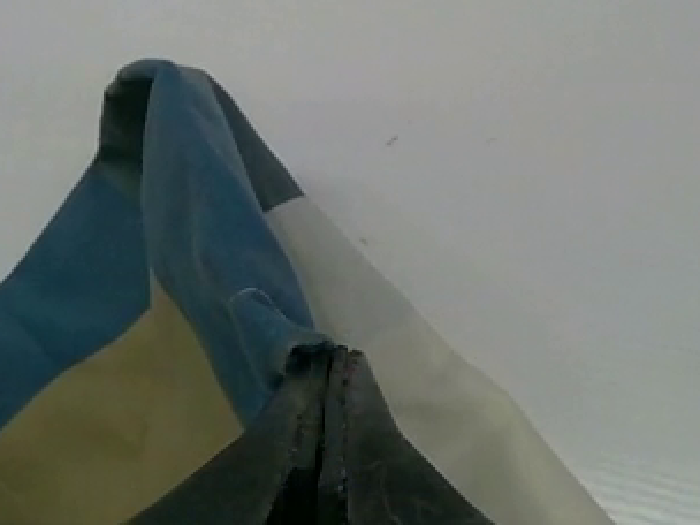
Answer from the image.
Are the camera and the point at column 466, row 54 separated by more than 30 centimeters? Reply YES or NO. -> YES
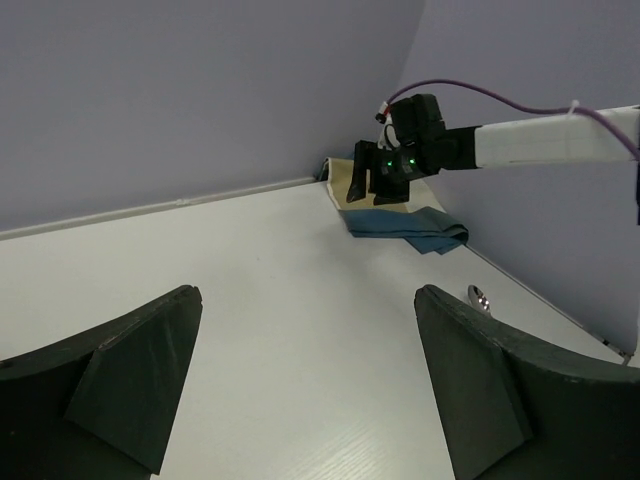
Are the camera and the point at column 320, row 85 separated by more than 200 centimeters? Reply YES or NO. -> NO
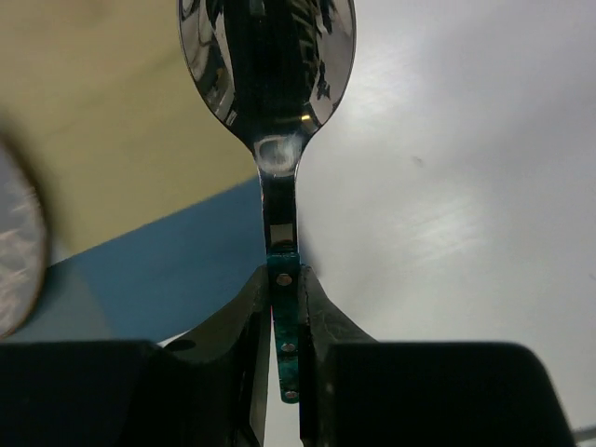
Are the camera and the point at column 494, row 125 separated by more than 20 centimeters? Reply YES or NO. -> YES
